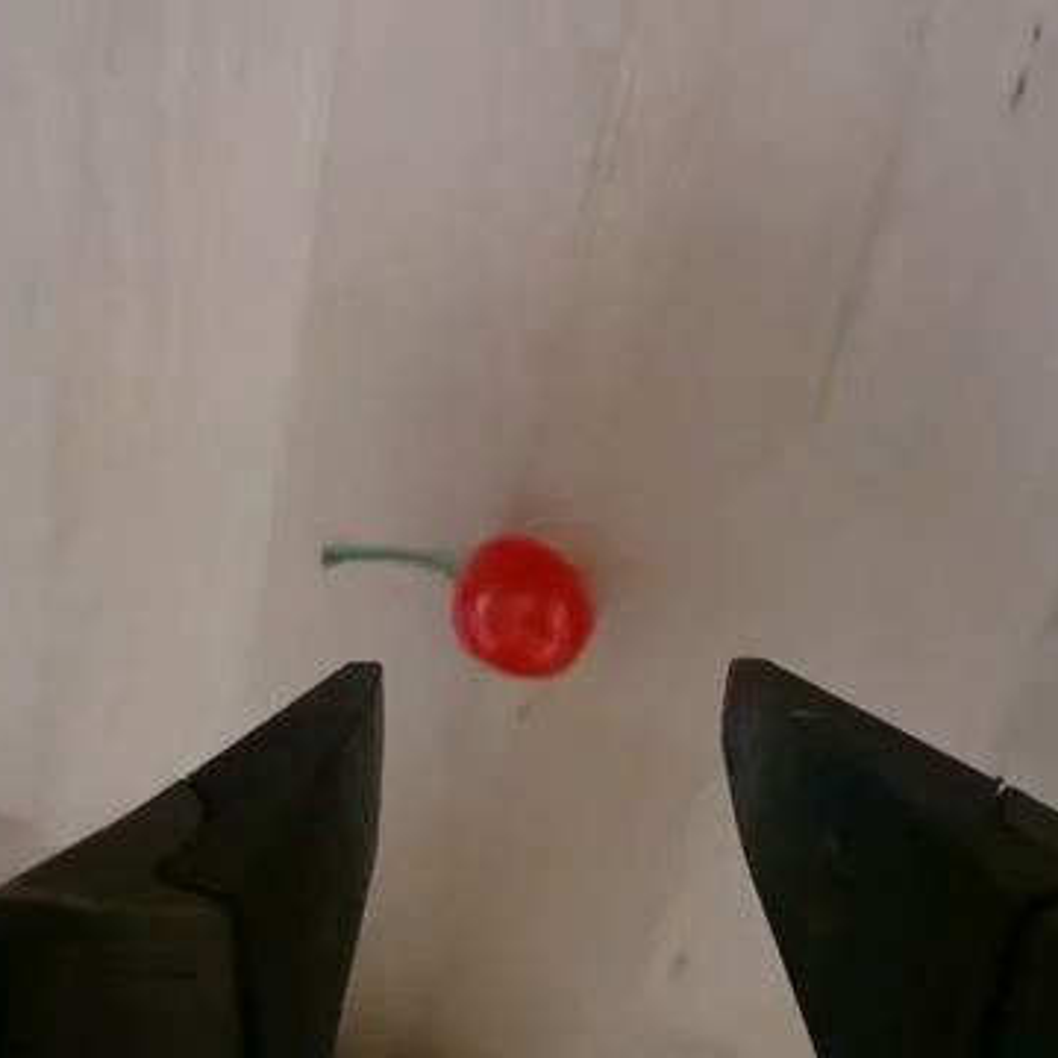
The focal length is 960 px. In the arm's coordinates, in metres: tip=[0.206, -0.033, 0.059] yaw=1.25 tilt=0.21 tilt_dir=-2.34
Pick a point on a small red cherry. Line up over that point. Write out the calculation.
Small red cherry: at (518, 606)
Going straight down, the gripper lands at: (562, 578)
Offset right in the picture ≈ -0.007 m
Offset up in the picture ≈ -0.005 m
Picture right, in the arm's axes = (cos(yaw), sin(yaw)) = (cos(1.25), sin(1.25)) = (0.315, 0.949)
Picture up, in the arm's axes = (-sin(yaw), cos(yaw)) = (-0.949, 0.315)
Move = offset right × picture right + offset up × picture up = -0.007 × (0.315, 0.949) + (-0.005) × (-0.949, 0.315) = (0.003, -0.008) m
Goal = tip + move = (0.206, -0.033) + (0.003, -0.008) = (0.209, -0.041) m
Distance to move = √(0.003² + (-0.008)²) = 0.009 m
Already lined up (within 0.02 m)? 0.009 < 0.02, so yes
